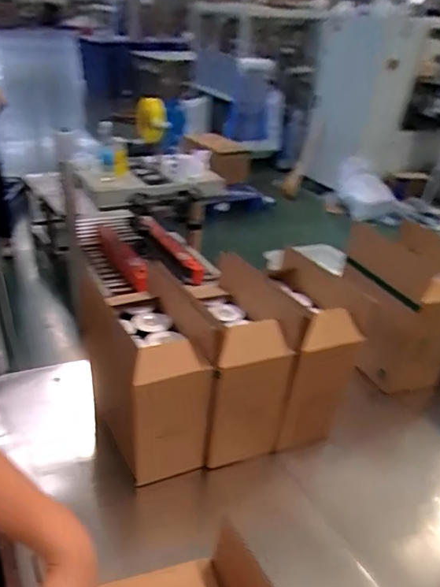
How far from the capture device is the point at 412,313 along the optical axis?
4.773 ft

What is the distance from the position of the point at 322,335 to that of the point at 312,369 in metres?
0.083

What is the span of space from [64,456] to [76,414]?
145mm

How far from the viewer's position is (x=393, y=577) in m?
1.125

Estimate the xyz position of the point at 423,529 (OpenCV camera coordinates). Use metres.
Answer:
(0.531, 0.617, 1.160)

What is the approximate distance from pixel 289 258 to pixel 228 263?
6.64 inches

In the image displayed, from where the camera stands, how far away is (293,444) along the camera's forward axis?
127.5 centimetres

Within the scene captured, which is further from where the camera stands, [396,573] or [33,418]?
[33,418]

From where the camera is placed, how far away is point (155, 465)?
3.633 feet

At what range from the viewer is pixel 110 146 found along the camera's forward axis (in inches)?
99.84

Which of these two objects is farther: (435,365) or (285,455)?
(435,365)

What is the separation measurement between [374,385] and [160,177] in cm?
155.0

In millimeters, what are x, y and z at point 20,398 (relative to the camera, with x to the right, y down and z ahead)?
(-646, 345, 1448)

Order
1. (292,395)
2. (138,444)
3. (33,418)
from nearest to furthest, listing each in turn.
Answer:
(138,444), (292,395), (33,418)

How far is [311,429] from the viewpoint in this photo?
1.275 meters

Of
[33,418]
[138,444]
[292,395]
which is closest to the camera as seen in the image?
[138,444]

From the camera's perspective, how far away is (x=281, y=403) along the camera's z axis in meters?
1.209

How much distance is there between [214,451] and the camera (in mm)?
1178

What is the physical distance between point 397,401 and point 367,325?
1.014 feet

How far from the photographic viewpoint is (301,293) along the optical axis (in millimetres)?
1461

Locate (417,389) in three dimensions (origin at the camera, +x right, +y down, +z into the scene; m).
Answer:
(0.621, 0.332, 1.554)

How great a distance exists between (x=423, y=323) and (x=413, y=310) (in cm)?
6.2
